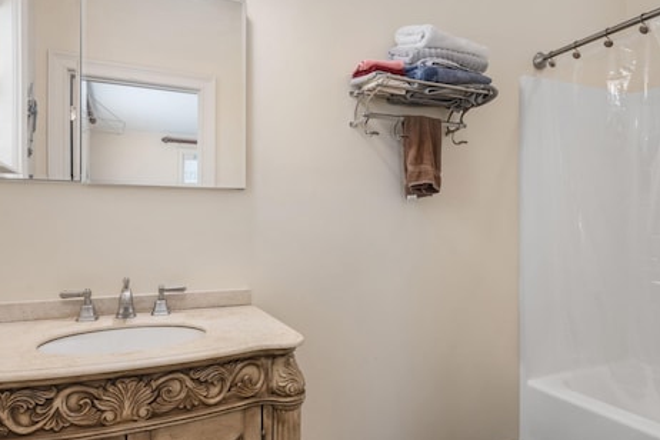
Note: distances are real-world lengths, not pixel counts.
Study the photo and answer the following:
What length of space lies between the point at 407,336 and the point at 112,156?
4.48 ft

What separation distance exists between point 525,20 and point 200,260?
6.28 feet

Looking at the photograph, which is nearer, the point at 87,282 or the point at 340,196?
the point at 87,282

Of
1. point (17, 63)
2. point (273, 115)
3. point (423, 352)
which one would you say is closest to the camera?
point (17, 63)

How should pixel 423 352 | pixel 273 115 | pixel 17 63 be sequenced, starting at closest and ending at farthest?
pixel 17 63
pixel 273 115
pixel 423 352

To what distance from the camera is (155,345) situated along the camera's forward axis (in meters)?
1.24

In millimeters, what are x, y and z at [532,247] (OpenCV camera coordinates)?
(981, 137, 2109)

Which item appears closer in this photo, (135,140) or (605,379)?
(135,140)

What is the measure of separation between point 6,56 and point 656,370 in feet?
8.38

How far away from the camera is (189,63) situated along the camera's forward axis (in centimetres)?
146

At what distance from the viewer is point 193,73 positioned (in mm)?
1462

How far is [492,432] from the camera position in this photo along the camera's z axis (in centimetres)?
205

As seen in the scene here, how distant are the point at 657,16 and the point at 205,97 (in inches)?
68.9

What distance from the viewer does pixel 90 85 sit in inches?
52.0

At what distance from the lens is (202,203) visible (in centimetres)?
148

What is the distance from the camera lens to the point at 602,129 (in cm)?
192

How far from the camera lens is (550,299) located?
2.05m

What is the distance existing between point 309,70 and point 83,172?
2.92 ft

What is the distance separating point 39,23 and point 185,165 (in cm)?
60

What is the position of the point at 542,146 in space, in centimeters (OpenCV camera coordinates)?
(101, -35, 207)

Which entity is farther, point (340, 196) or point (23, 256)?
point (340, 196)

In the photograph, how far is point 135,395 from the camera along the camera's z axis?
901 mm

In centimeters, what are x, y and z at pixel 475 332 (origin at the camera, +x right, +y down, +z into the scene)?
(68, 53, 201)
